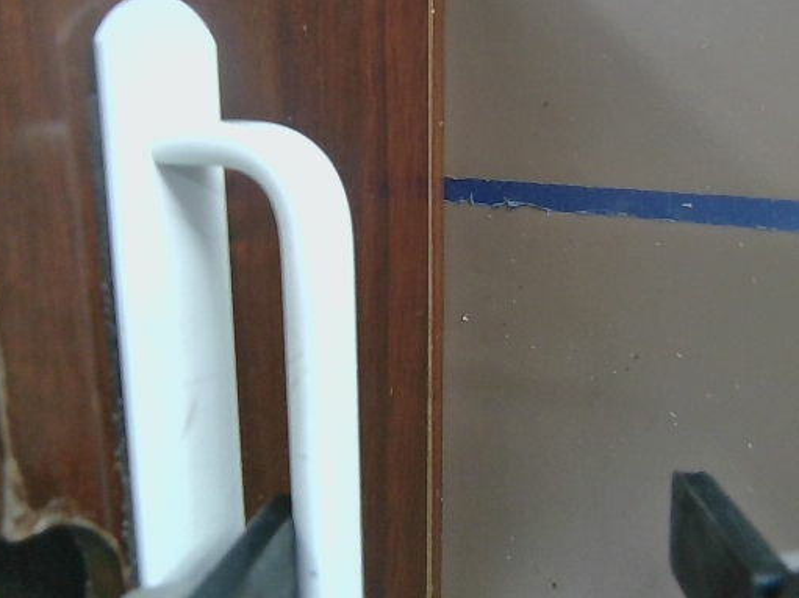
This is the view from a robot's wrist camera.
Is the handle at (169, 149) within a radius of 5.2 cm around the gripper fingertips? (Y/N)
N
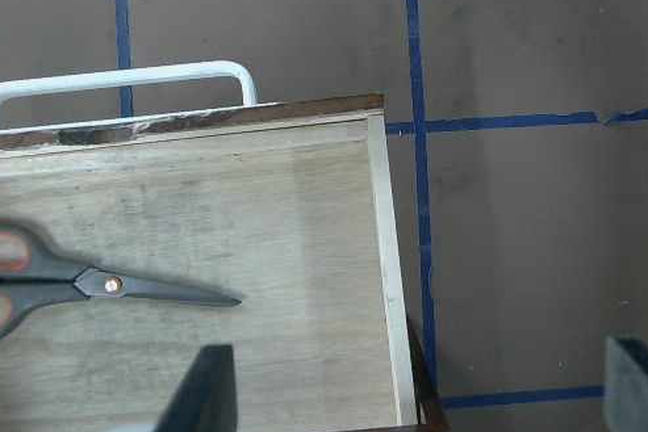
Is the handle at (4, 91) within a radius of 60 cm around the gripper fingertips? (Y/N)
Y
